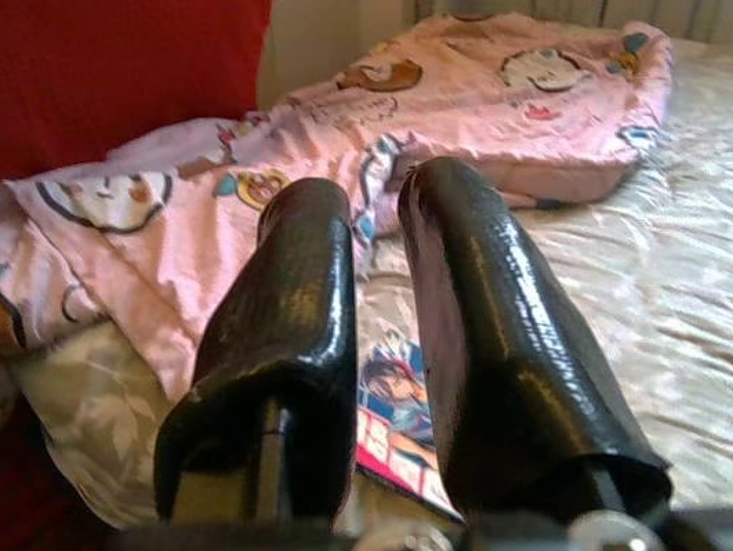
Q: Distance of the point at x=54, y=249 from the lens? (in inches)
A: 23.0
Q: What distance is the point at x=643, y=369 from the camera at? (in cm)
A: 53.2
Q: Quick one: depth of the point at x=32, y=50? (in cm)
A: 62.8
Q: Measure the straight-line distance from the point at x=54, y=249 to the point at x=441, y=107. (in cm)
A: 65.1
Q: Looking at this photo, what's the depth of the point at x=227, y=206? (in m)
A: 0.658
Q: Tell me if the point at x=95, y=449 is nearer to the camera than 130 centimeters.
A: yes
